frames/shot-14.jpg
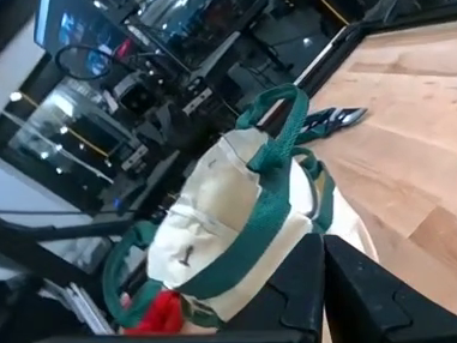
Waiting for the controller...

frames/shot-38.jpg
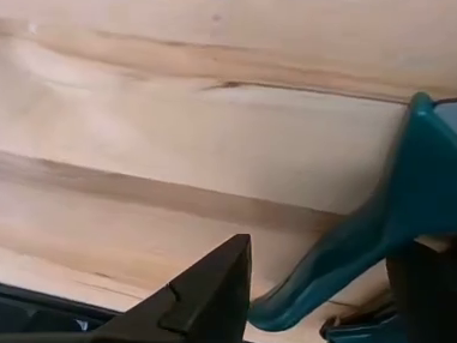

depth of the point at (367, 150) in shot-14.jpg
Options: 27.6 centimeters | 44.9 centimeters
44.9 centimeters
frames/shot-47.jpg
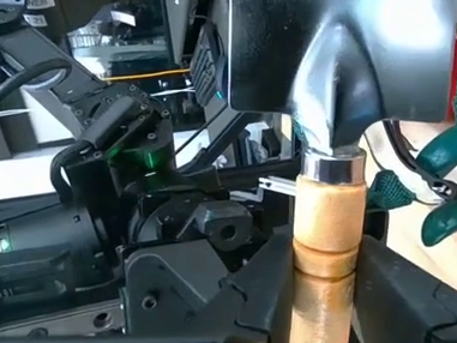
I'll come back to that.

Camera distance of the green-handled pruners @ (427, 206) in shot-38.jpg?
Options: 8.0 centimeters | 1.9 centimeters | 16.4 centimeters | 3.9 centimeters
8.0 centimeters
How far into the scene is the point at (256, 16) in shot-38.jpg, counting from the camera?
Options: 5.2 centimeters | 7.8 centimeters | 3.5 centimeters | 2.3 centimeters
7.8 centimeters
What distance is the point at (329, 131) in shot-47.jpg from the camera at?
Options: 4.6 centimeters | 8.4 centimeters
8.4 centimeters
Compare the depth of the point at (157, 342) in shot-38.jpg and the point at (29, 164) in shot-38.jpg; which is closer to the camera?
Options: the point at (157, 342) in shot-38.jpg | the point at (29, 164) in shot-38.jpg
the point at (157, 342) in shot-38.jpg
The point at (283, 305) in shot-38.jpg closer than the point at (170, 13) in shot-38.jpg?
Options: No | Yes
No
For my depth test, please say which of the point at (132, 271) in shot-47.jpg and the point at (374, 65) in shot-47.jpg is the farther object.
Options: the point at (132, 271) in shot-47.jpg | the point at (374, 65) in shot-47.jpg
the point at (132, 271) in shot-47.jpg
